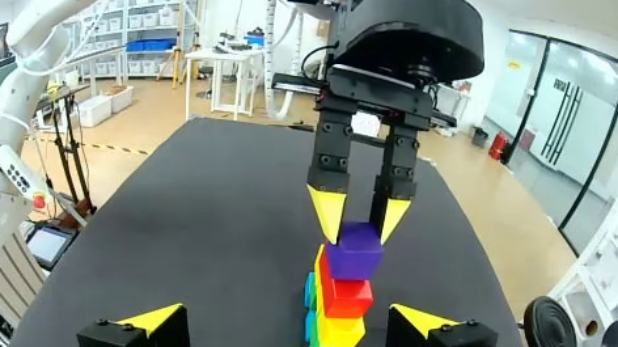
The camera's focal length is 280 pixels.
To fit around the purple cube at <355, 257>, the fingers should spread 0.04 meters.
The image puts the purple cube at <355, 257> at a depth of 0.18 meters.
